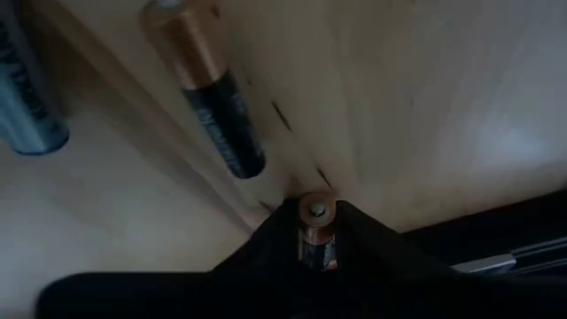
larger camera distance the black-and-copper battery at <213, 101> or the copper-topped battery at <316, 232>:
the copper-topped battery
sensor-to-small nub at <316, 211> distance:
3.7 inches
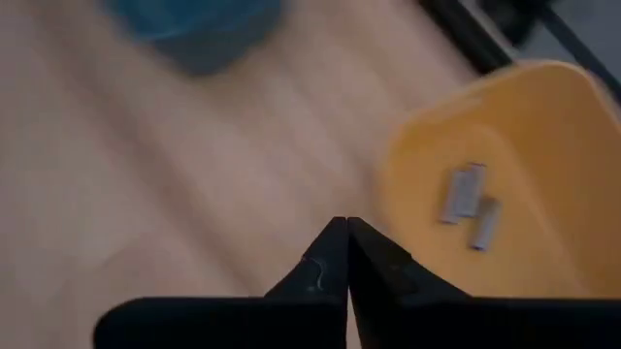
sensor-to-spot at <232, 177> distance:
9.6 inches
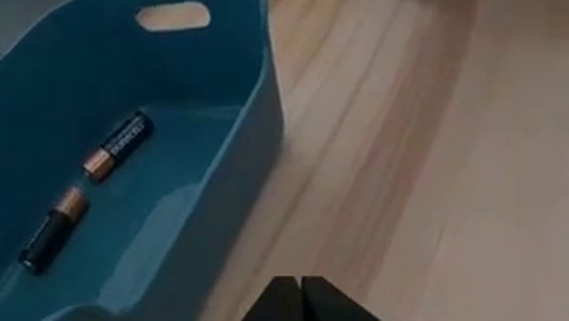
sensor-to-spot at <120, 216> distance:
11.5 inches
